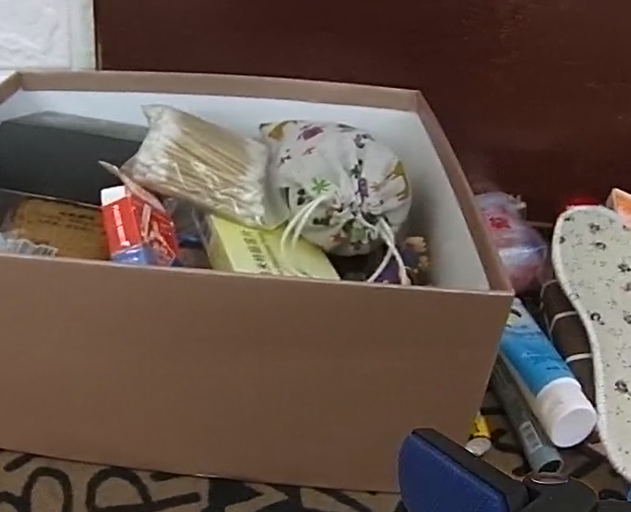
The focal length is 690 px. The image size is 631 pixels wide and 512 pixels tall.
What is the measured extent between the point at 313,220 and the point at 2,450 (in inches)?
8.10

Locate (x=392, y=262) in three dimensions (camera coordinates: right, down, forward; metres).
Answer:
(0.043, 0.004, 0.388)

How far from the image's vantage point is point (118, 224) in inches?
13.46

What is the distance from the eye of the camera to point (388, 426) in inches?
11.90

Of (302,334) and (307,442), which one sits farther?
(307,442)

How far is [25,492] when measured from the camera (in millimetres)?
299

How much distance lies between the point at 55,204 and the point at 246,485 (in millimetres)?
211

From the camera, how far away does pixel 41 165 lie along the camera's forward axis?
0.41m

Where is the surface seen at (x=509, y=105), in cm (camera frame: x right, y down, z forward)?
(15.1, -11.3, 51.2)

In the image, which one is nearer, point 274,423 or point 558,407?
point 274,423

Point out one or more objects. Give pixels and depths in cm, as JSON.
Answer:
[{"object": "dark brown board", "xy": [527, 49], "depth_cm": 49.0}, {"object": "floral insole", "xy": [619, 328], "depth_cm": 39.6}, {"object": "brown cardboard box", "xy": [172, 347], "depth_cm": 27.7}, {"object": "blue tube", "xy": [546, 376], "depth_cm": 35.9}, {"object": "floral pouch", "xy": [330, 189], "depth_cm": 38.3}, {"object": "cotton-swab bag", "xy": [201, 164], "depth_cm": 39.6}]

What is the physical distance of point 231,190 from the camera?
39.9 cm

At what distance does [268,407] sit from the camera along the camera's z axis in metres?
0.29

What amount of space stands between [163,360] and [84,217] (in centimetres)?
15.9

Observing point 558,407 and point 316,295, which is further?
point 558,407

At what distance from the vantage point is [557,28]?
1.583ft

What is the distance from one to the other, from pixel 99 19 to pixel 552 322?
371mm

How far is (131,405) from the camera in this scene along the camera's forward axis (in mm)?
295
